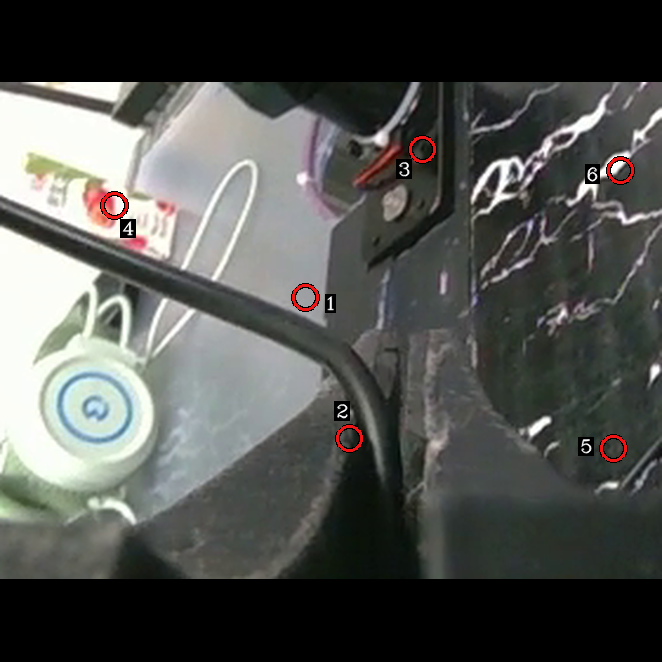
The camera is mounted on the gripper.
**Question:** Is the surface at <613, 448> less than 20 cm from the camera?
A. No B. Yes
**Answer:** A

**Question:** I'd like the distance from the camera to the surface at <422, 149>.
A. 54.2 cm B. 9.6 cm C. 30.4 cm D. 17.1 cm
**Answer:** A

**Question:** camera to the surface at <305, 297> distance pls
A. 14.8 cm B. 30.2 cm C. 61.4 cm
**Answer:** C

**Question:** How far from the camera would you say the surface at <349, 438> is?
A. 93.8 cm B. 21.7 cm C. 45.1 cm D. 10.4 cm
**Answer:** D

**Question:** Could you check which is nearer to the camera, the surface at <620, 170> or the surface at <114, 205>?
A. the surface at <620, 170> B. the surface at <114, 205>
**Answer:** A

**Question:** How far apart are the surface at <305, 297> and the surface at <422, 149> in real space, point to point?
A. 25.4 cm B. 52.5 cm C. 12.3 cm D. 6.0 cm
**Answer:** C

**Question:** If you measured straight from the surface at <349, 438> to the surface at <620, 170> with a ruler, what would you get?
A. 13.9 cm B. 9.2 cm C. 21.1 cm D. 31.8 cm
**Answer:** D

